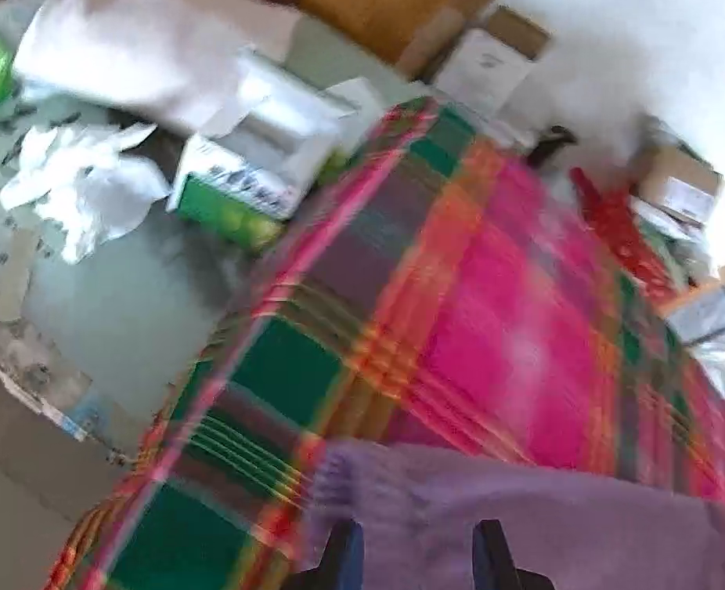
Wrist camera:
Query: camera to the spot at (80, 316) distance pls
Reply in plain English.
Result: The range from the camera to the spot at (80, 316) is 26.9 cm.
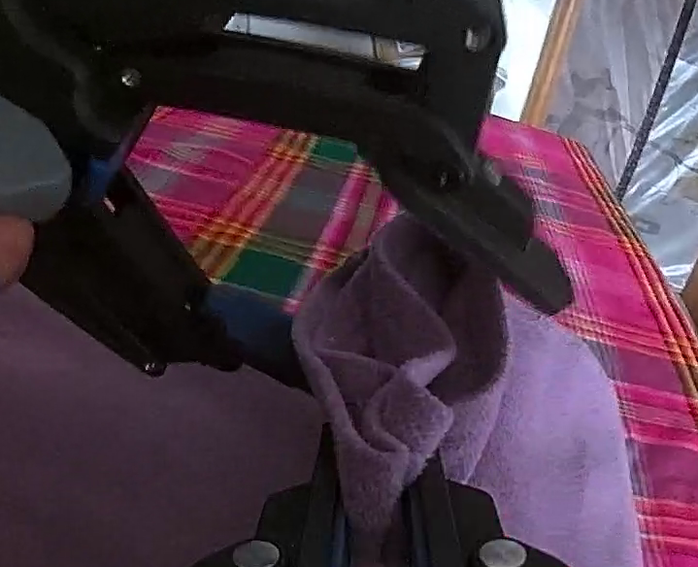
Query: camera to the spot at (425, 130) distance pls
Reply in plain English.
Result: The range from the camera to the spot at (425, 130) is 11.6 cm.
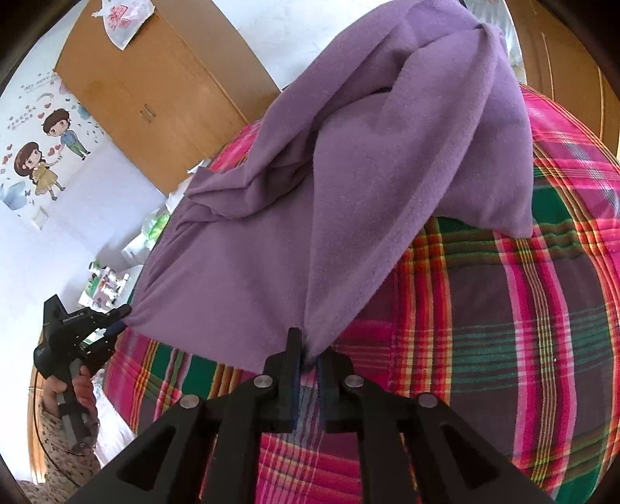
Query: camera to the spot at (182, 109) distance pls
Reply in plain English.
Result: The range from the camera to the spot at (182, 109) is 79.4 cm.
